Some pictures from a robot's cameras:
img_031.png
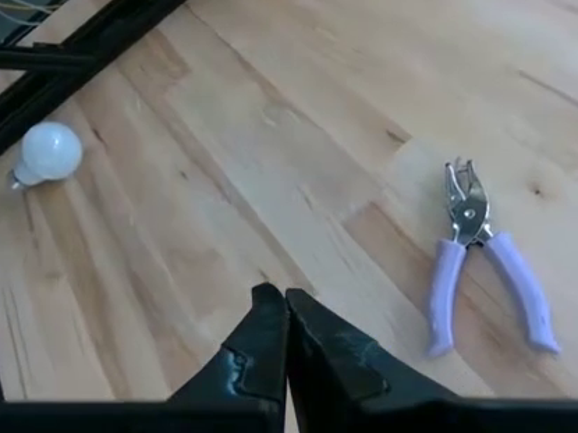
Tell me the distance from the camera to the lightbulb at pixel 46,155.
approximately 0.429 m
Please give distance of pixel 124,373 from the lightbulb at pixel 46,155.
approximately 0.236 m
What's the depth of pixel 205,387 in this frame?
approximately 0.059 m
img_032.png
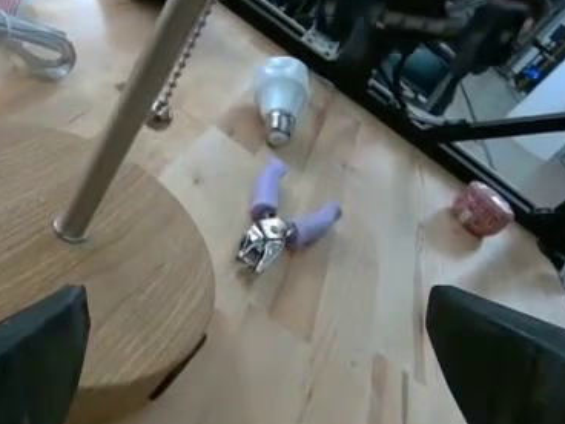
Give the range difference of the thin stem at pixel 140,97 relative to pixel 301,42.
approximately -0.538 m
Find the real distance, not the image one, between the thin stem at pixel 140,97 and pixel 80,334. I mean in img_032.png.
approximately 0.093 m
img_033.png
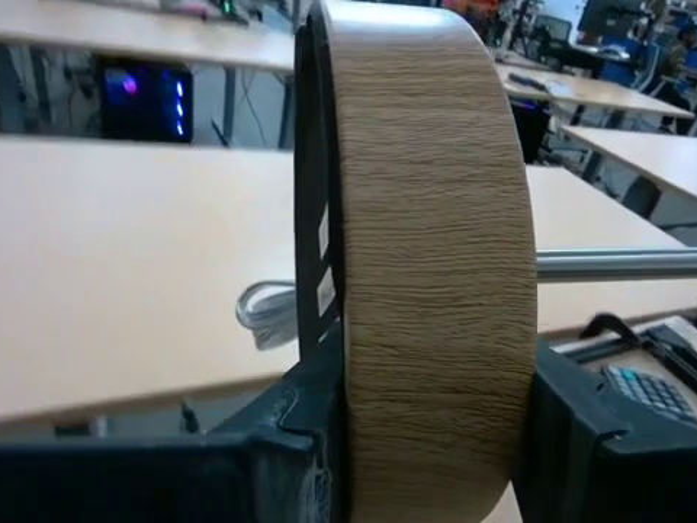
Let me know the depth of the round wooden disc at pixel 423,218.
approximately 0.081 m
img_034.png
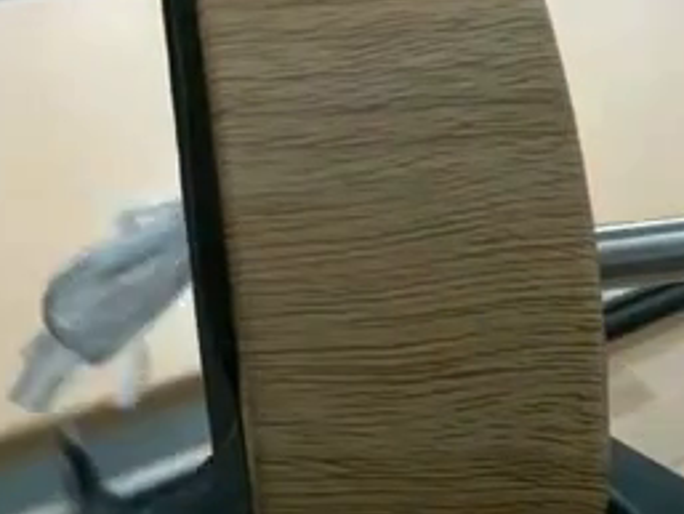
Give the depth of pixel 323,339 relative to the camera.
approximately 0.078 m
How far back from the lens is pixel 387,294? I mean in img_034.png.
approximately 0.079 m
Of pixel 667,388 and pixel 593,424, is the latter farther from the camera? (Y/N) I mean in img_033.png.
N
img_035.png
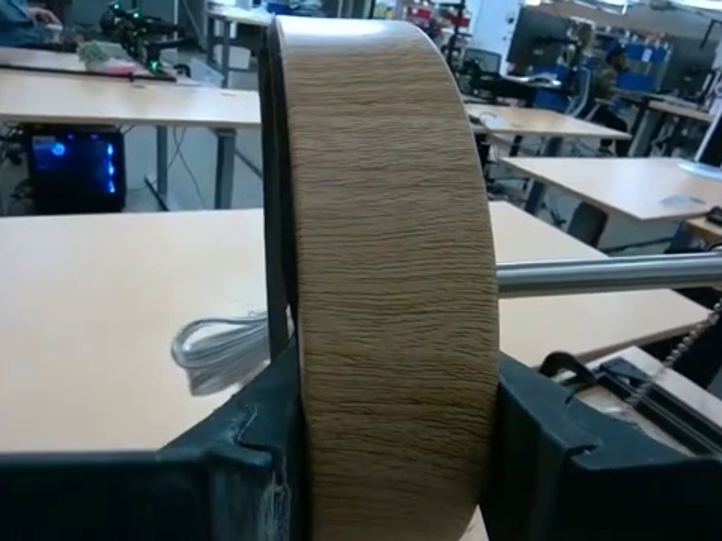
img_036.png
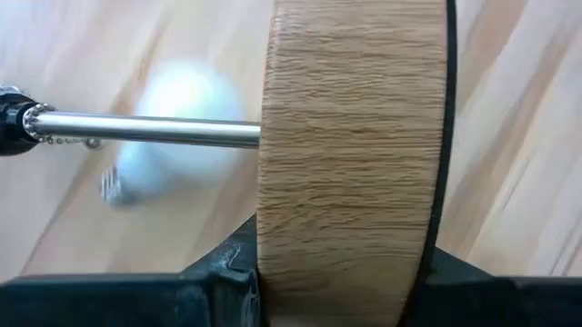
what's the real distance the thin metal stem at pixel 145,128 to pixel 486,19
approximately 0.258 m
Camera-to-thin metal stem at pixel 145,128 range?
approximately 0.129 m
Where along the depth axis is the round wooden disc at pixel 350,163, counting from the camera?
approximately 0.058 m
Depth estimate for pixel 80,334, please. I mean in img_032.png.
approximately 0.096 m
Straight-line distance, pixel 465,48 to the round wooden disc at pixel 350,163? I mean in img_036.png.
approximately 0.228 m
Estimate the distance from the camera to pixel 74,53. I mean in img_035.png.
approximately 3.245 m
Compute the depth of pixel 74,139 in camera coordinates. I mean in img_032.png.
approximately 0.250 m
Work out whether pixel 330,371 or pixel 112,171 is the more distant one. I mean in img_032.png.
pixel 330,371
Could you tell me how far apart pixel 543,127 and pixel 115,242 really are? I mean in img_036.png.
approximately 0.333 m
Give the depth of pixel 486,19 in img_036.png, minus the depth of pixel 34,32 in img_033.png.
-1.864 m
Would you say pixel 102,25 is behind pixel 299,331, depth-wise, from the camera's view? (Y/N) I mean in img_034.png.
Y
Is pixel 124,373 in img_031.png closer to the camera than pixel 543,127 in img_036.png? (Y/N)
N
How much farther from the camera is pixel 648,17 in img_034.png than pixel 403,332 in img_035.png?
1.053 m
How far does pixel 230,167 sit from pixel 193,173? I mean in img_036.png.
approximately 0.026 m
